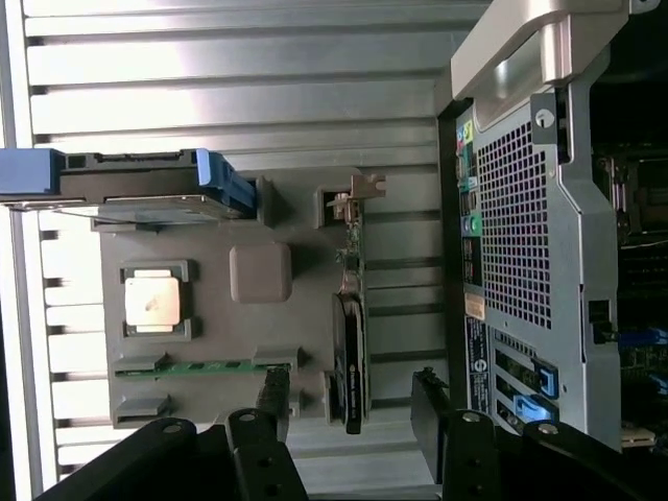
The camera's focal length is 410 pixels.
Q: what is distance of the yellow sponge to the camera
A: I can't find the yellow sponge in this picture.
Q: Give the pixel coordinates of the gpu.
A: x=352, y=312
